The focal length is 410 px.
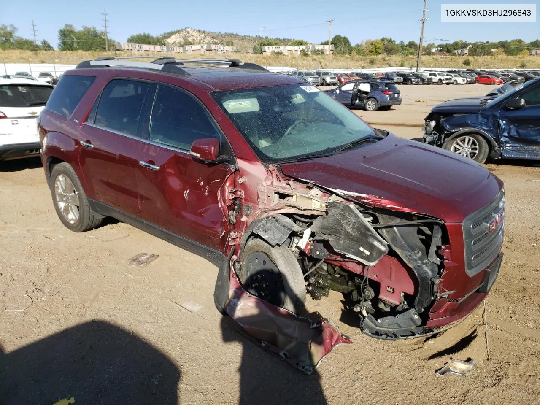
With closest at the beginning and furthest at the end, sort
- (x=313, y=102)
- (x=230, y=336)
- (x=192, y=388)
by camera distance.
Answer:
(x=192, y=388) < (x=230, y=336) < (x=313, y=102)

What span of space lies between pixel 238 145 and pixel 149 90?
1318 mm

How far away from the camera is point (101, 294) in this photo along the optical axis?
12.8ft

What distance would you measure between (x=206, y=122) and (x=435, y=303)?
7.36 feet

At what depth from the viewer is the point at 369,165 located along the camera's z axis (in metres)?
3.17

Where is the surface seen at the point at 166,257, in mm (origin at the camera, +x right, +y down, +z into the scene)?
(-1161, 620, 4656)

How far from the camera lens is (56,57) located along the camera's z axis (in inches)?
2143

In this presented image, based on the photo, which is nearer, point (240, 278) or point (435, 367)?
point (435, 367)

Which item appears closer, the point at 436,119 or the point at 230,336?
the point at 230,336

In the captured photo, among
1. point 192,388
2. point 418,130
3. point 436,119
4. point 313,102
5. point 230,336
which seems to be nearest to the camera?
point 192,388

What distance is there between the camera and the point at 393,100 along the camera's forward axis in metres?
20.6

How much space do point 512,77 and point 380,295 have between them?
48.3 m

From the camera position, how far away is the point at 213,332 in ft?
10.9

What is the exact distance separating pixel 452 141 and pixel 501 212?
5671mm

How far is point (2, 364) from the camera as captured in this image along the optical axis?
3006 mm

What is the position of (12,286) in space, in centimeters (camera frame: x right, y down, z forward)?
(-252, 83, 406)

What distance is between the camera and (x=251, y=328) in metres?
3.14

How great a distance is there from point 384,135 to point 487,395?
2514mm

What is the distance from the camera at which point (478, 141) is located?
8.12 m

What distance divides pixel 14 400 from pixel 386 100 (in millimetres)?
19918

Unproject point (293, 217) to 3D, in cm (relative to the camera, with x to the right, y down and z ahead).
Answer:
(18, 11, 319)

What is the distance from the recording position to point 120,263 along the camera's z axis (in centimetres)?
456

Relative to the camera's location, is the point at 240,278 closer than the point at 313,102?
Yes
